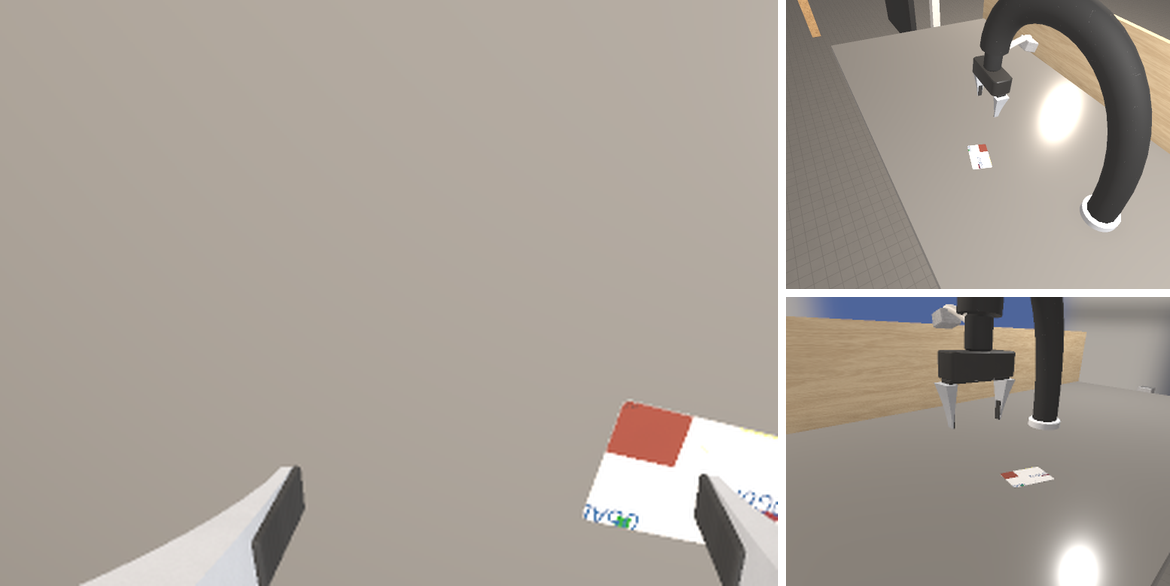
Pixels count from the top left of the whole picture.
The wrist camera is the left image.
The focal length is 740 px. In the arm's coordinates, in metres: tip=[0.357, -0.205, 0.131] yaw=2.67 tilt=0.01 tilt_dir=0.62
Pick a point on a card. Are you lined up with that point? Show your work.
Card: at (670, 465)
Spot straight below the gripper: (503, 350)
Error right in the picture ≈ 0.066 m
Error up in the picture ≈ -0.047 m
Picture right, in the arm's axes = (cos(yaw), sin(yaw)) = (cos(2.67), sin(2.67)) = (-0.891, 0.454)
Picture up, in the arm's axes = (-sin(yaw), cos(yaw)) = (-0.454, -0.891)
Move = error right · picture right + error up · picture up = 0.066 · (-0.891, 0.454) + (-0.047) · (-0.454, -0.891) = (-0.037, 0.072) m
Goal = tip + move = (0.357, -0.205) + (-0.037, 0.072) = (0.320, -0.133) m
Length of the move = √((-0.037)² + 0.072²) = 0.081 m
Lined up (within 0.02 m)? 0.081 ≥ 0.02, so no
